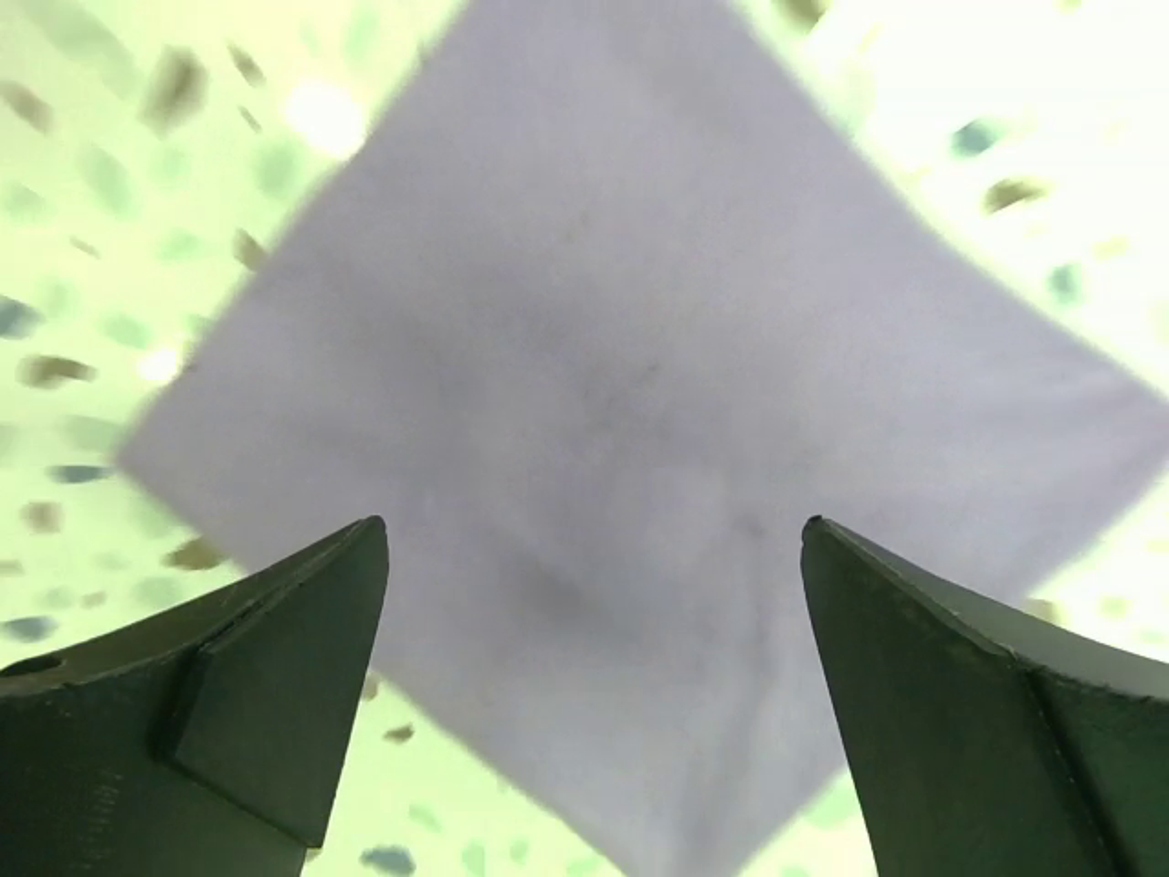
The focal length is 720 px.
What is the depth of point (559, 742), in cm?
25.1
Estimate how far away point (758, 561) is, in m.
0.244
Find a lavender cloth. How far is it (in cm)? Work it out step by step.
Location: (607, 324)
Endpoints: (433, 713), (869, 170)
Span in the image = sqrt((869 - 433)^2 + (713 - 170)^2) = 696 px
Actual span ≈ 23.2 cm
Depth = focal length * actual span / span in the image = 720 * 23.2 / 696 = 24.0 cm
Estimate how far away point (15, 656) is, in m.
0.243
